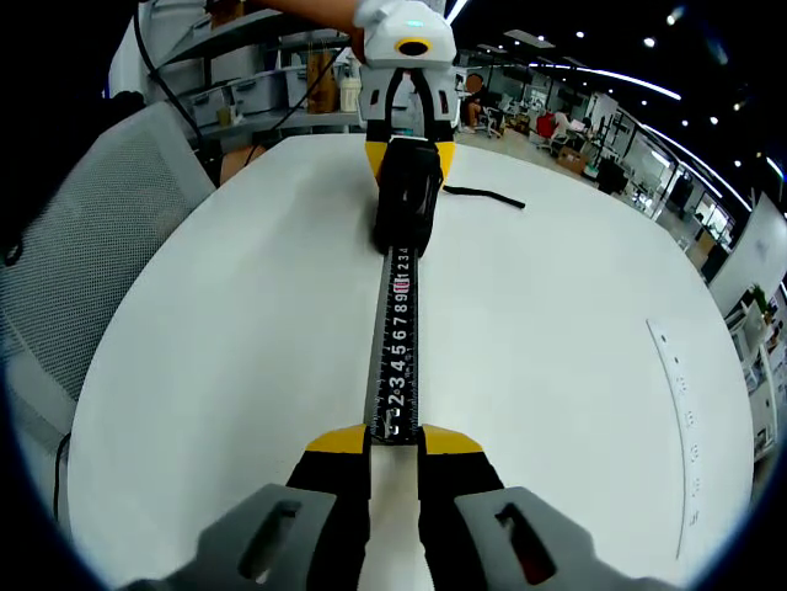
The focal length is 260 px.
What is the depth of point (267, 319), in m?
0.162
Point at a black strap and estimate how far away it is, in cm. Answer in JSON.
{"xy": [449, 190], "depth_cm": 29.6}
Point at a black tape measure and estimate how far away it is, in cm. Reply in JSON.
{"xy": [395, 415], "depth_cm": 12.3}
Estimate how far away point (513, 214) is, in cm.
28.6
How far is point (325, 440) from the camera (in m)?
0.085
